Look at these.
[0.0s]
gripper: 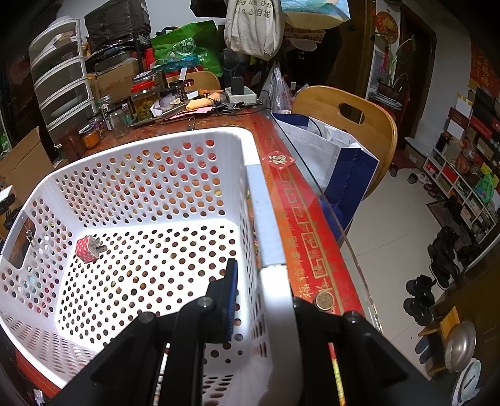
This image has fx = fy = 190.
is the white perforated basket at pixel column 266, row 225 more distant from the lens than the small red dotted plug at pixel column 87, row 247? no
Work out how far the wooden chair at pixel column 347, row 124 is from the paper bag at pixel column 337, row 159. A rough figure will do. roughly 174 mm
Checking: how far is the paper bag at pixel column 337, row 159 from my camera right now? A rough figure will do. roughly 425 mm
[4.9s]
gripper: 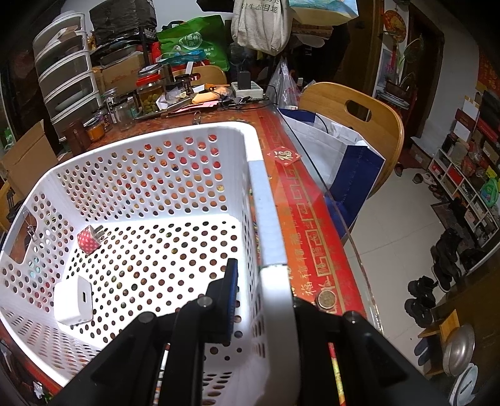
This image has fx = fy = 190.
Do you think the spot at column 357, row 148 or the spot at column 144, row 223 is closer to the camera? the spot at column 144, row 223
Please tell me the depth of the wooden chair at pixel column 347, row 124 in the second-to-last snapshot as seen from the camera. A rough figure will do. roughly 487 mm
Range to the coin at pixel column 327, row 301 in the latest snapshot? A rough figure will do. roughly 178 mm
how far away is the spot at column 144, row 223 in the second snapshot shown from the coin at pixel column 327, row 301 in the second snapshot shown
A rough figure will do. roughly 243 mm
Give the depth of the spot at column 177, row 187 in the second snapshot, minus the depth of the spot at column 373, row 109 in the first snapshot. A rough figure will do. -169 mm
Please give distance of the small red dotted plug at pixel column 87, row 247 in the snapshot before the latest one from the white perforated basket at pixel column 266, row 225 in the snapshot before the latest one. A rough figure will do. roughly 243 mm
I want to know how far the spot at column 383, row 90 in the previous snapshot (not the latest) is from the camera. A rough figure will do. roughly 1221 mm
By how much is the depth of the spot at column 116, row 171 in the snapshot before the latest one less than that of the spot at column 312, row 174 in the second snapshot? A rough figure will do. 129 mm
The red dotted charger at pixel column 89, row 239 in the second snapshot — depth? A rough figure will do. roughly 194 mm
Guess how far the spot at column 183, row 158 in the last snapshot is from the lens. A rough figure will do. roughly 185 mm
